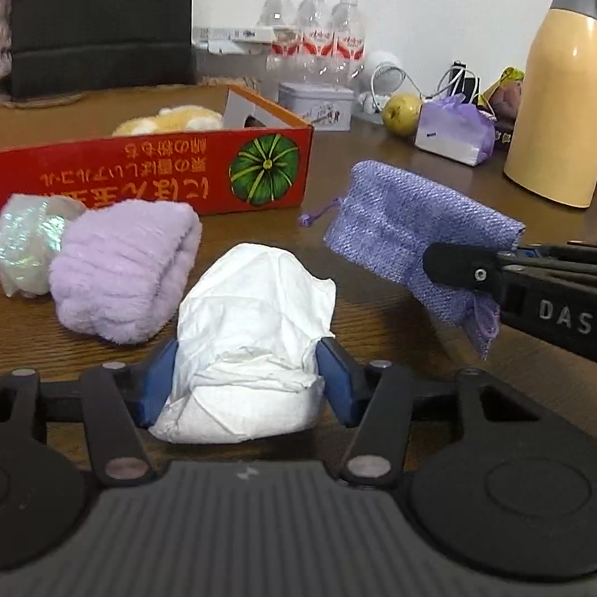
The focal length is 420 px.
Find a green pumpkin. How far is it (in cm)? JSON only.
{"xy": [264, 169], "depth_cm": 32.0}
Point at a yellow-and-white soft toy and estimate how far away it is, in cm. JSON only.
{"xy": [181, 119], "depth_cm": 32.8}
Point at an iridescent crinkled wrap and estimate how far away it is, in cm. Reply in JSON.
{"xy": [29, 227], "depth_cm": 19.5}
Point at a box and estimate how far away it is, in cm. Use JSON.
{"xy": [48, 146], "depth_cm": 25.4}
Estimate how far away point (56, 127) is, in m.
0.449
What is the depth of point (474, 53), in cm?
73.5
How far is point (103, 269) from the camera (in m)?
0.173
